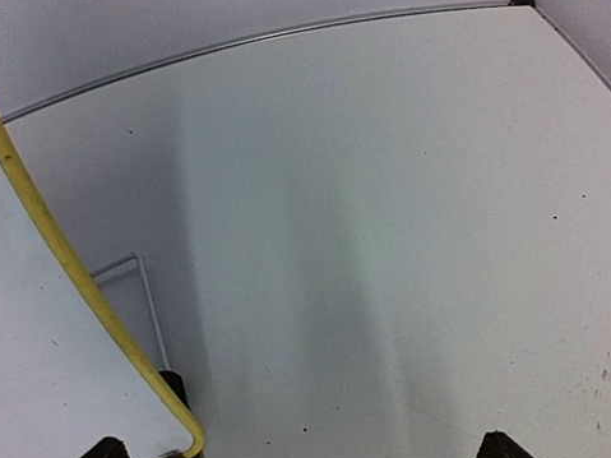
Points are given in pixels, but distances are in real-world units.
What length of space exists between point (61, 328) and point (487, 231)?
0.260 m

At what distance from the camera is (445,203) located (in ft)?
0.988

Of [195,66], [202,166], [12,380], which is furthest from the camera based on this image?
[195,66]

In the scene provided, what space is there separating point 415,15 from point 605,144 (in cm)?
25.0

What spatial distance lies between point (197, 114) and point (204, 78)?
0.185 feet

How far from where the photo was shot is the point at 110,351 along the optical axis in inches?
6.48

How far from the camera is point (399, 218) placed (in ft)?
0.981

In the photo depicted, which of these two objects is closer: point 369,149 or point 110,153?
point 369,149

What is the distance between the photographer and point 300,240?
0.300 m

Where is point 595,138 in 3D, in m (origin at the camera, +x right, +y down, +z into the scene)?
(0.249, -0.079, 0.317)

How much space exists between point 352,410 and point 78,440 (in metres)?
0.151

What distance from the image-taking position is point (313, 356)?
0.254 m

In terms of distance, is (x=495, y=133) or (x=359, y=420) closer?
(x=359, y=420)

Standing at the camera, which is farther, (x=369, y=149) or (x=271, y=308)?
(x=369, y=149)

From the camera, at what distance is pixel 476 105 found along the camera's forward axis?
1.155 ft

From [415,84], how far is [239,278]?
9.20 inches

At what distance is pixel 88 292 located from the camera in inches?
5.86

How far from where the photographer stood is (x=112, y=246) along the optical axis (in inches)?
12.61

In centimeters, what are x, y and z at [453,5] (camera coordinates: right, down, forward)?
(18.3, -27.7, 47.6)

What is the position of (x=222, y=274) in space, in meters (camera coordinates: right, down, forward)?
(-0.056, 0.031, 0.294)

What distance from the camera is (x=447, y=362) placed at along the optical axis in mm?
240

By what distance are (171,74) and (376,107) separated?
22.5 cm

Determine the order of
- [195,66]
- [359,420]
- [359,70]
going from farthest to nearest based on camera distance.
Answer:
[195,66]
[359,70]
[359,420]
